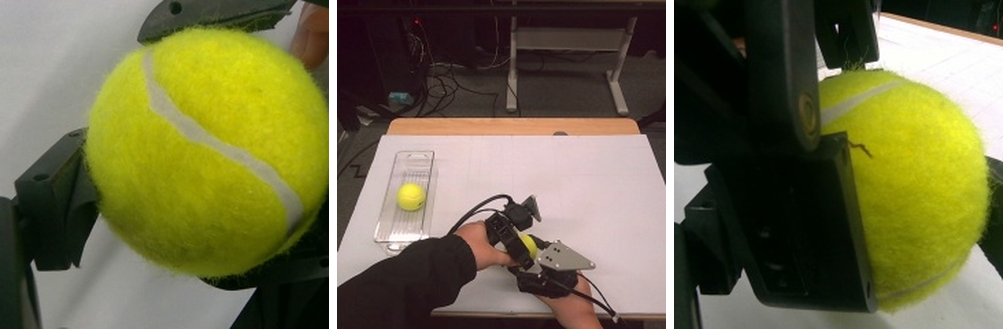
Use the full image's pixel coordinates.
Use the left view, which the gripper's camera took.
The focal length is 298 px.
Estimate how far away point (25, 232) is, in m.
0.076
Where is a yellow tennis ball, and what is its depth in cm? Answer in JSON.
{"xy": [210, 150], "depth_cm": 7.1}
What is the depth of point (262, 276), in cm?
9.7
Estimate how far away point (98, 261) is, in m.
0.159
